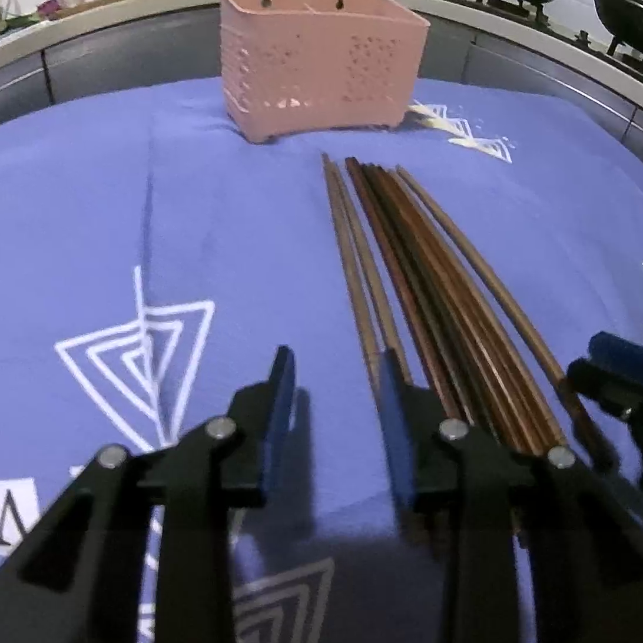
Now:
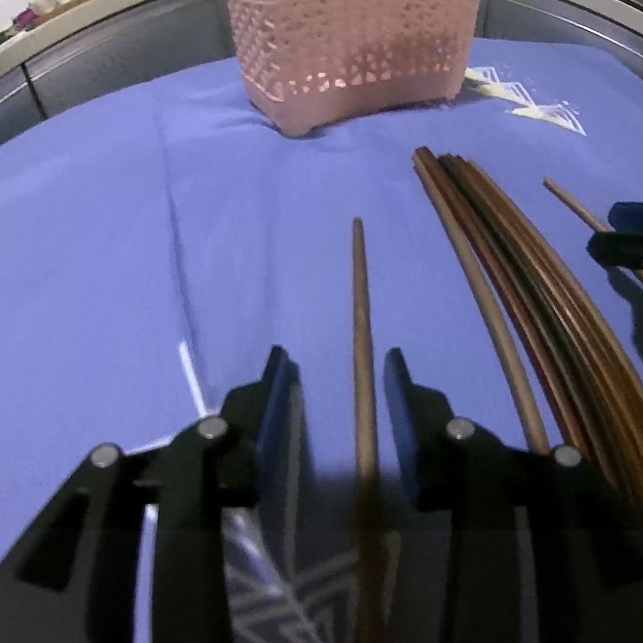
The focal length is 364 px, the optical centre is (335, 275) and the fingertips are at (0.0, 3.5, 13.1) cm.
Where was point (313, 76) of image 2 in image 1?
[277, 95]
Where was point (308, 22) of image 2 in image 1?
[280, 53]
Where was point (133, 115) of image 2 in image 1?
[130, 114]
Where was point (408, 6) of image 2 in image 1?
[369, 47]
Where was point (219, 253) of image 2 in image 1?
[180, 234]
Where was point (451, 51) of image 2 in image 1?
[398, 87]
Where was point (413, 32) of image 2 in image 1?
[368, 68]
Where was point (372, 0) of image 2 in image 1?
[339, 40]
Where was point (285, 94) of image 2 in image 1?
[252, 107]
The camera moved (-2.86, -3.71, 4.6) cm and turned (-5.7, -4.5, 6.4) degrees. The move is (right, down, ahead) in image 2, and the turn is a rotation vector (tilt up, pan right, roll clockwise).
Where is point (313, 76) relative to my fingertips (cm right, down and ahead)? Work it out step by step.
Match in image 1: (277, 95)
Lens distortion: too large to triangulate
Depth by eye ≈ 18.5 cm
Right of the camera ≈ -1.3 cm
Down from the camera ≈ -11.4 cm
Offset = (right, down, depth) − fingertips = (-1.3, -11.4, 18.5) − (0.0, 3.5, 13.1) = (-1.3, -14.9, 5.4) cm
Would the fingertips close on that exact spot? no
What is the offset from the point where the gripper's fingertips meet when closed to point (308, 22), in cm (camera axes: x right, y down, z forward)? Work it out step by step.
Match in image 1: (280, 53)
Lens distortion: too large to triangulate
Depth by eye ≈ 15.8 cm
Right of the camera ≈ -1.4 cm
Down from the camera ≈ -13.4 cm
Offset = (right, down, depth) − fingertips = (-1.4, -13.4, 15.8) − (0.0, 3.5, 13.1) = (-1.4, -16.9, 2.7) cm
Would the fingertips close on that exact spot? no
